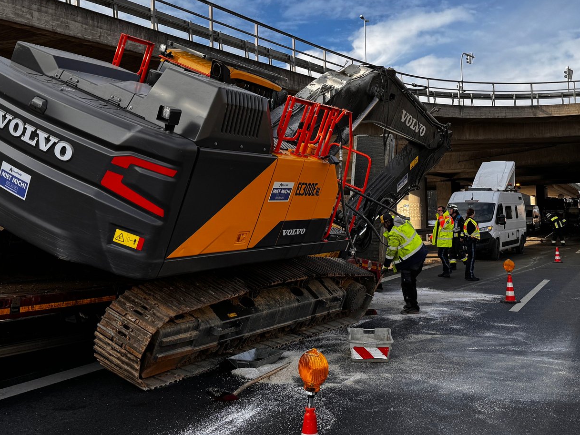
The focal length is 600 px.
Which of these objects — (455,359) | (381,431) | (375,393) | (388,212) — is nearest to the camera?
(381,431)

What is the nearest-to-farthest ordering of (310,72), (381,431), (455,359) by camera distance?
(381,431) < (455,359) < (310,72)

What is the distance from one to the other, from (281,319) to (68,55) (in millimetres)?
3283

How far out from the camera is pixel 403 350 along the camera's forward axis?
23.4ft

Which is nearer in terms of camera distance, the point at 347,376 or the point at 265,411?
the point at 265,411

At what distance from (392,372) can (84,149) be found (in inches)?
145

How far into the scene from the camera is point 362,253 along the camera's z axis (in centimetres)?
1064

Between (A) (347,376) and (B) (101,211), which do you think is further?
(A) (347,376)

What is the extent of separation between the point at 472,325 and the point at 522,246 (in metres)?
16.8

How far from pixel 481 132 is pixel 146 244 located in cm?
2577

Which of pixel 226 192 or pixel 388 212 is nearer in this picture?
pixel 226 192

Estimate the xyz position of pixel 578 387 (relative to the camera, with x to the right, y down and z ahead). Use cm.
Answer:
(275, 162, 550)

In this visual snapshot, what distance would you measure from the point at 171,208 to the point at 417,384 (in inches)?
114

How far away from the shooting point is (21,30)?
11988 mm

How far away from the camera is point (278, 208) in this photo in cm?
582

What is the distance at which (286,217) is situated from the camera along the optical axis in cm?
601

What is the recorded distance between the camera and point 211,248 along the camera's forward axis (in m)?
5.28

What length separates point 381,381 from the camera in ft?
19.1

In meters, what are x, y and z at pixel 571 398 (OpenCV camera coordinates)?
(2.53, 1.62, 5.19)

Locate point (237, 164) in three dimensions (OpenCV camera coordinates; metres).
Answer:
(-0.43, -0.44, 5.08)

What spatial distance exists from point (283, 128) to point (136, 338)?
2322 millimetres

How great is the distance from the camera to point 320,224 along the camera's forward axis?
262 inches

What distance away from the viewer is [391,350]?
7.13 meters
